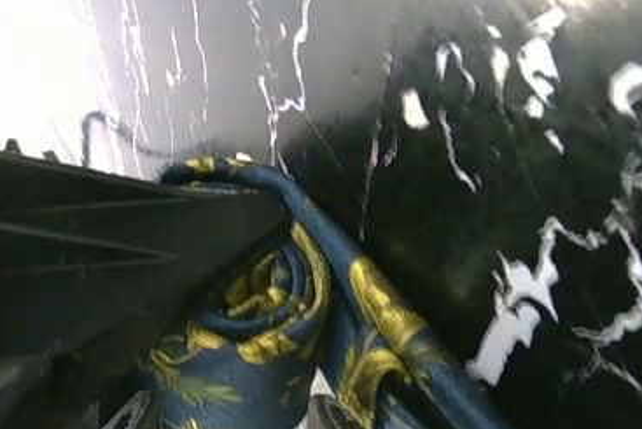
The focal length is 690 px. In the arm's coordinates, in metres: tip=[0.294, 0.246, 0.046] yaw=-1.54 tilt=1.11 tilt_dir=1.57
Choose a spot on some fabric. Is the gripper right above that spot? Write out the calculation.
Fabric: pixel (315, 307)
Spot straight below the gripper: (345, 356)
Offset right in the picture ~ -0.011 m
Offset up in the picture ~ 0.006 m
Picture right, in the arm's axes = (cos(yaw), sin(yaw)) = (cos(-1.54), sin(-1.54)) = (0.031, -1.000)
Picture up, in the arm's axes = (-sin(yaw), cos(yaw)) = (1.000, 0.031)
Move = offset right * picture right + offset up * picture up = -0.011 * (0.031, -1.000) + 0.006 * (1.000, 0.031) = (0.006, 0.011) m
Target = tip + move = (0.294, 0.246) + (0.006, 0.011) = (0.300, 0.257) m
Length of the move = sqrt(0.006**2 + 0.011**2) = 0.013 m
Lined up (within 0.02 m)? 0.013 < 0.02, so yes
